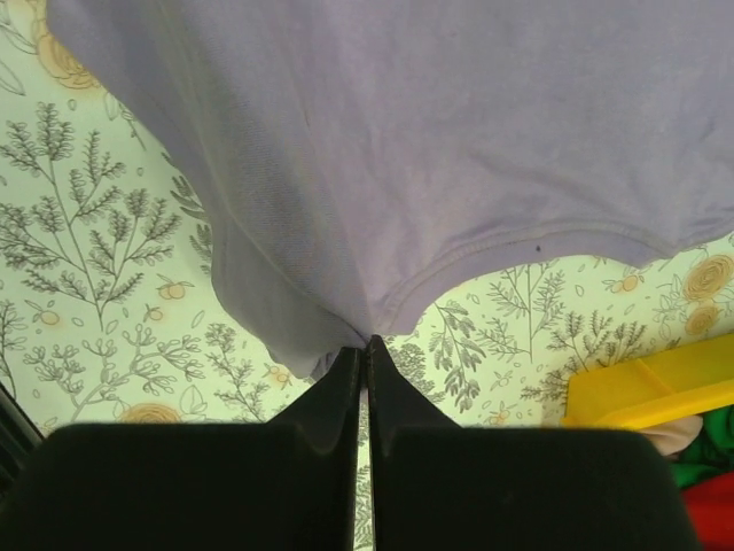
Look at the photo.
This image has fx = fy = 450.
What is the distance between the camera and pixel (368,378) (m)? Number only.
0.106

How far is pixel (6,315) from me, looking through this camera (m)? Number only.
0.240

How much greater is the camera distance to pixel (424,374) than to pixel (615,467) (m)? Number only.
0.290

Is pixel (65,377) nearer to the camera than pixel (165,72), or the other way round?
pixel (165,72)

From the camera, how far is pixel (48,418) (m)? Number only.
0.280

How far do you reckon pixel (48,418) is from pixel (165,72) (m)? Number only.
0.231

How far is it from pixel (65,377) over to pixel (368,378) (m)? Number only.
0.245

